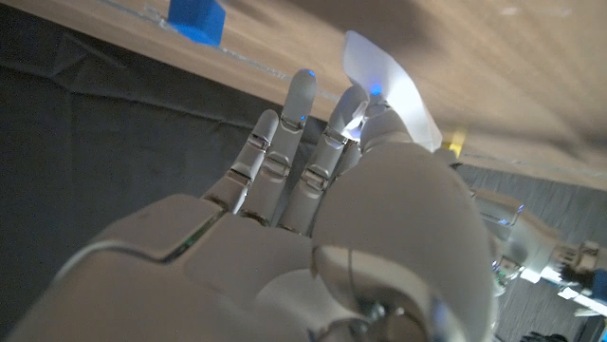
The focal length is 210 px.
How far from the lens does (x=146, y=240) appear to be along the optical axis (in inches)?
2.24

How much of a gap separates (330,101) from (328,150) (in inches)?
10.66

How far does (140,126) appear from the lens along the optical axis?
18.24 inches

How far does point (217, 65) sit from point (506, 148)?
0.486m

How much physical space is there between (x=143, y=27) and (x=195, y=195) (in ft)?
1.176

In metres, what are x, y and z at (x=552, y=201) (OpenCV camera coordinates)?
(1.377, 0.121, 1.184)

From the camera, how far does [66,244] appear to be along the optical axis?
465 millimetres

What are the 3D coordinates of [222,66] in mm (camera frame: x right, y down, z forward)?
(-139, -168, 345)

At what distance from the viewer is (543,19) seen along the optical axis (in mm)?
93

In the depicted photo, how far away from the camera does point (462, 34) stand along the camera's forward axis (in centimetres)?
11.6

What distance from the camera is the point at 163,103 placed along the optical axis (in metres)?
0.471

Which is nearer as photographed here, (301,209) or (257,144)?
(301,209)

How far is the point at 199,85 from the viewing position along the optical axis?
49.3cm

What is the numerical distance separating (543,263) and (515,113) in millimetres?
165

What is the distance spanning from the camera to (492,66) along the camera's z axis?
13.6cm

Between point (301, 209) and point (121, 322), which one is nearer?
point (121, 322)

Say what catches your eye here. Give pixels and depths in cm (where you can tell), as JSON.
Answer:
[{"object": "yellow block", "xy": [457, 142]}, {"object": "label", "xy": [388, 84]}, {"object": "blue block", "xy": [196, 20], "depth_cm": 14.5}]

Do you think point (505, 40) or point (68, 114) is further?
point (68, 114)
